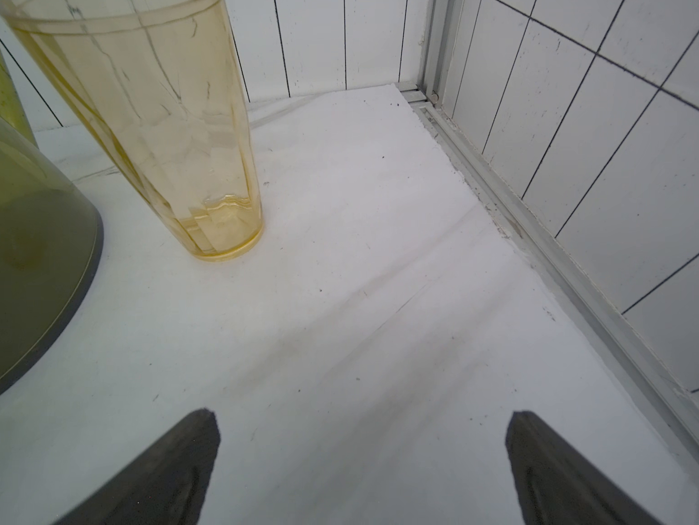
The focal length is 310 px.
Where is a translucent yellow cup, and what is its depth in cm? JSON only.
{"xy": [131, 45], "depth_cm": 11.6}
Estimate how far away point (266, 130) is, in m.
0.325
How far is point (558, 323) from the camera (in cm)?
19.6
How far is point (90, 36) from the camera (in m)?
0.112
